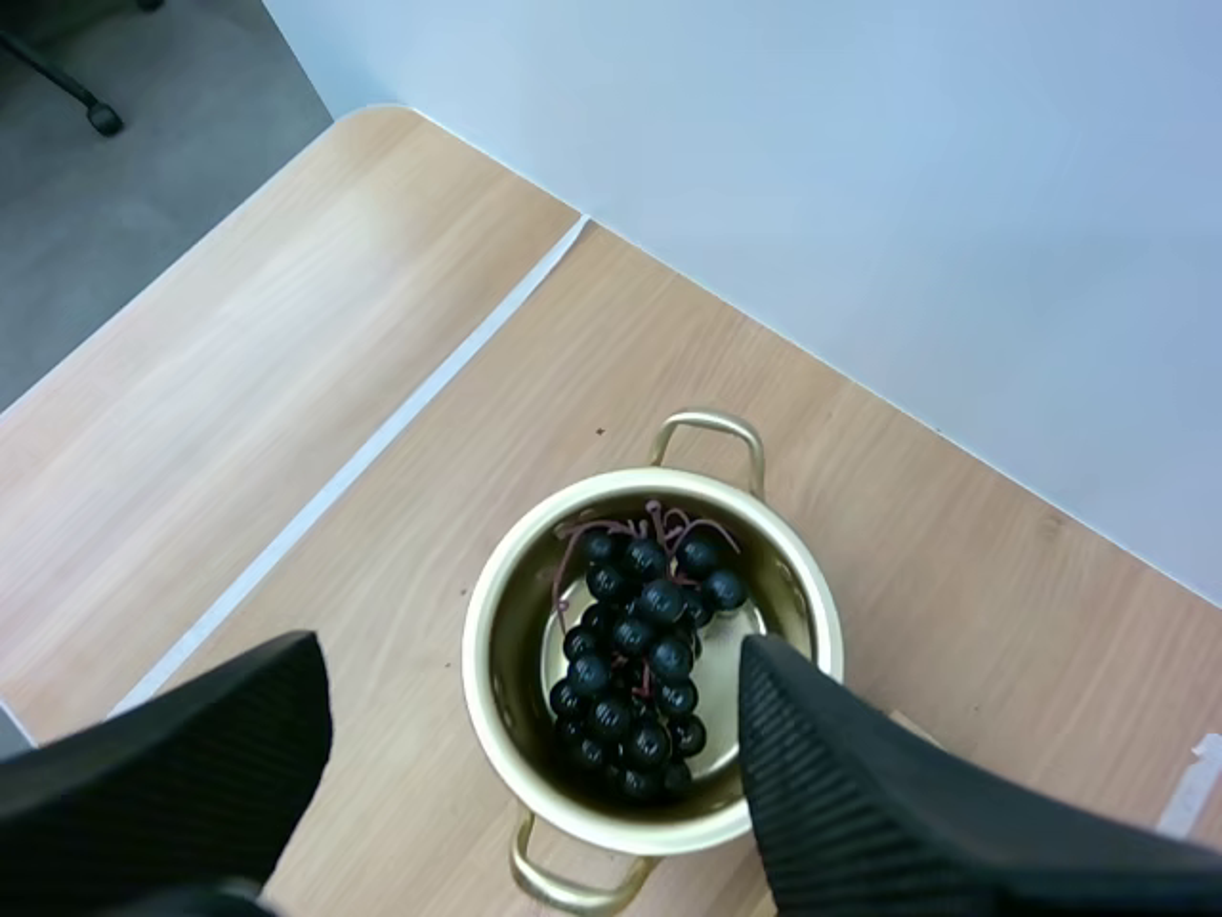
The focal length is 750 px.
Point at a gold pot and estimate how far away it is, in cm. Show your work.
Location: (510, 639)
Edges: (541, 503), (745, 831)
Span in the image = √((745 − 541)² + (831 − 503)²) = 386 px
True span ≈ 16.5 cm
Depth = focal length × true span / span in the image = 750 × 16.5 / 386 = 32.1 cm
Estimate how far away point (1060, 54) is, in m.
0.216
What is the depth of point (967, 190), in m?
0.278
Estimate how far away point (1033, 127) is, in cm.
24.0
